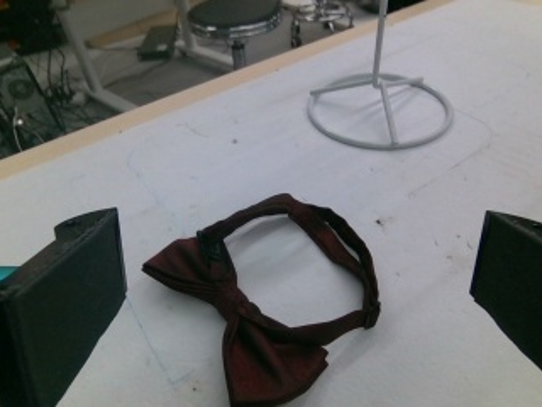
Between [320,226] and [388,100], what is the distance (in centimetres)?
16.1

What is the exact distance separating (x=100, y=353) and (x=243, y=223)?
0.114 metres

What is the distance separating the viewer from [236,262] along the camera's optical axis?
9.70 inches

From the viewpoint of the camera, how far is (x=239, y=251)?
0.252 m

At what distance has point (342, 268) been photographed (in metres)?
0.238

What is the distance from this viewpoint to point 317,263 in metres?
0.242

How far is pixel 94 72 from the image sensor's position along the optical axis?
1658 mm

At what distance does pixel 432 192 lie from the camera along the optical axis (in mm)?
282

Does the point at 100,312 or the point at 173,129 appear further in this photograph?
the point at 173,129

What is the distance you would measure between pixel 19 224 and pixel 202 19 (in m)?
1.050

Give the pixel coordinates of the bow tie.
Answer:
(275,297)

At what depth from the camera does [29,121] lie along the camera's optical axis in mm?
1392

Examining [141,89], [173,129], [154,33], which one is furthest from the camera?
[154,33]

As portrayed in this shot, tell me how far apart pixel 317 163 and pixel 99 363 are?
0.707 feet

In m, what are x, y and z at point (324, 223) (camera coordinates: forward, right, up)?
(0.258, 0.037, -0.013)

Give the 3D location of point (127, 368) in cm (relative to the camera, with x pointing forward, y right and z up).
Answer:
(19.9, -7.9, -9.1)

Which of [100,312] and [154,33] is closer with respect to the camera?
[100,312]

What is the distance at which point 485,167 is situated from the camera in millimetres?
299
